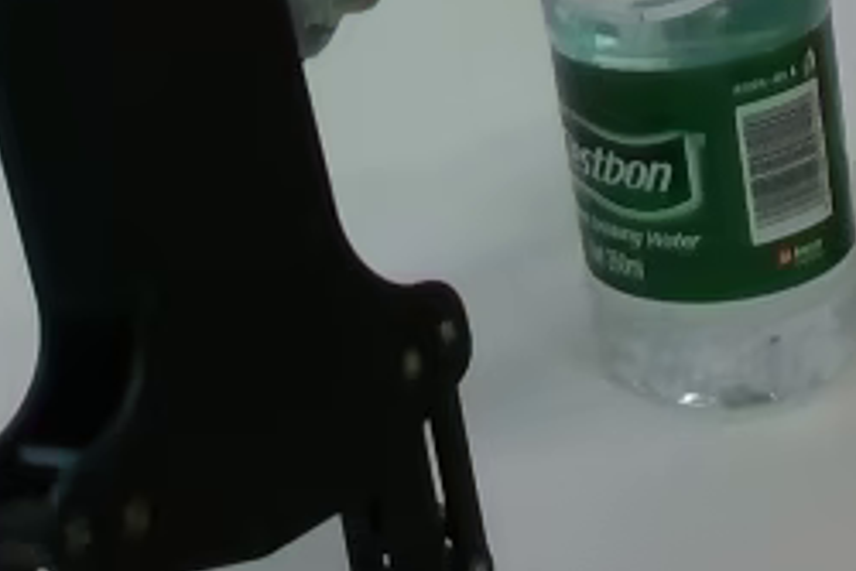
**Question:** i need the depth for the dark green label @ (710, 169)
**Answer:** about 16.5 inches

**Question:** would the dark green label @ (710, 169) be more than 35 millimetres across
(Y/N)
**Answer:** Y

